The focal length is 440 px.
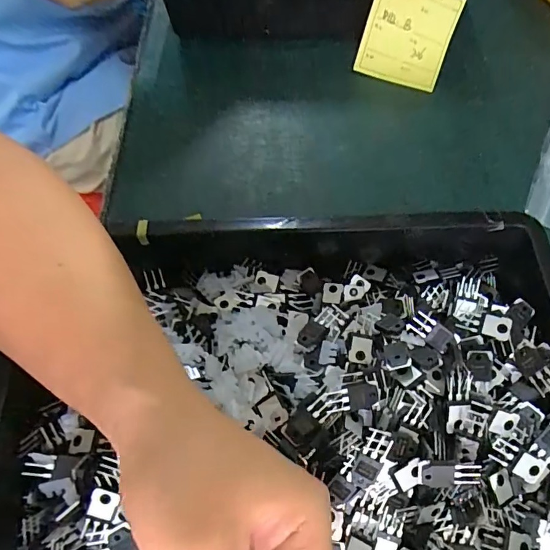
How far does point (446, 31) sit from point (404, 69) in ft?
0.196

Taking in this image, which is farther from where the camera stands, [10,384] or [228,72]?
[228,72]

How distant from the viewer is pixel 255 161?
18.82 inches

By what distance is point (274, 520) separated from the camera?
0.163m

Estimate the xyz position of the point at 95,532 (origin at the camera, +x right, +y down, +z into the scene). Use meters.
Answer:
(-0.108, 0.161, 0.270)

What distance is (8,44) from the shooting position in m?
0.669

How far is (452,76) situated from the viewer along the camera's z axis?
1.777 ft

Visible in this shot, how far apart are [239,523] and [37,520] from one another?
177 mm

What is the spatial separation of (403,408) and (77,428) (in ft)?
0.663

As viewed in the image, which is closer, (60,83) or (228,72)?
(228,72)

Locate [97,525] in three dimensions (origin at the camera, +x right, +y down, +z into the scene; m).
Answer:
(-0.107, 0.157, 0.271)

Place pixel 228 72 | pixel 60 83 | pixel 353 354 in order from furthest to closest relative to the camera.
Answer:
1. pixel 60 83
2. pixel 228 72
3. pixel 353 354

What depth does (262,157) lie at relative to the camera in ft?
1.582

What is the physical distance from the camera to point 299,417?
25.0 centimetres

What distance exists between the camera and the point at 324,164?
47.6cm

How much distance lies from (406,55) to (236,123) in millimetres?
222

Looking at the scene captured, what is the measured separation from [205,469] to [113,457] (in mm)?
132

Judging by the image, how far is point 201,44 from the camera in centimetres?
61.9

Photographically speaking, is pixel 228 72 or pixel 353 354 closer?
pixel 353 354

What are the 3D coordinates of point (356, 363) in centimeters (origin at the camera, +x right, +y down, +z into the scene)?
(5.5, 5.9, 27.4)

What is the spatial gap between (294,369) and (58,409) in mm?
152

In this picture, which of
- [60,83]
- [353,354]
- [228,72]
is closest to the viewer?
[353,354]

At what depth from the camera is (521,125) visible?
48.3 centimetres
